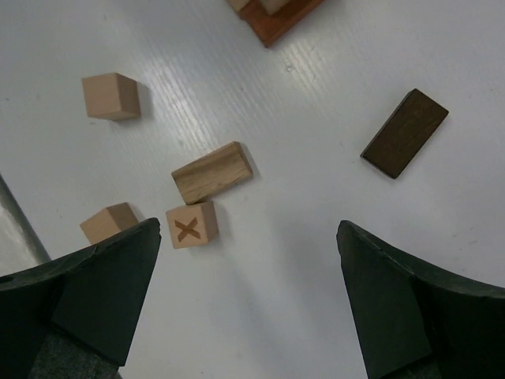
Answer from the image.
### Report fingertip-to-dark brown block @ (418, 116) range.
around 15 cm

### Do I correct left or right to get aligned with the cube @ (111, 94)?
left

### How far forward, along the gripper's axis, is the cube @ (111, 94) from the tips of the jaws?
around 12 cm

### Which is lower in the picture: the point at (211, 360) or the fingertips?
the point at (211, 360)

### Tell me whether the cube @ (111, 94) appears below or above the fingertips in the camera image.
above

